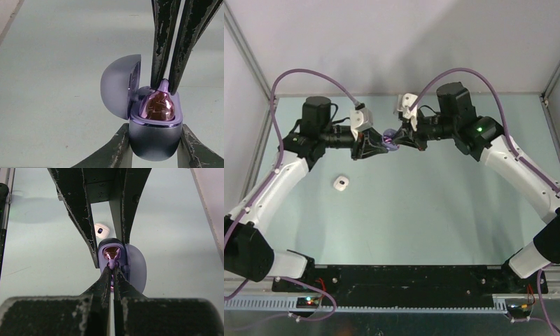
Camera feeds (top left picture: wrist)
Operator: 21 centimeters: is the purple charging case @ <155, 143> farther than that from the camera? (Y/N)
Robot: N.
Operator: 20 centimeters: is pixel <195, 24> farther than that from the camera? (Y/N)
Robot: N.
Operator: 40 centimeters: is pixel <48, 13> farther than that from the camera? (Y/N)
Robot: Y.
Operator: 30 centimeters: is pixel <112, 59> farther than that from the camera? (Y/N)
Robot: Y.
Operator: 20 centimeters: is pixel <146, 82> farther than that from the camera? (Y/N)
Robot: Y.
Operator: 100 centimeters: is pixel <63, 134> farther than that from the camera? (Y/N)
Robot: N.
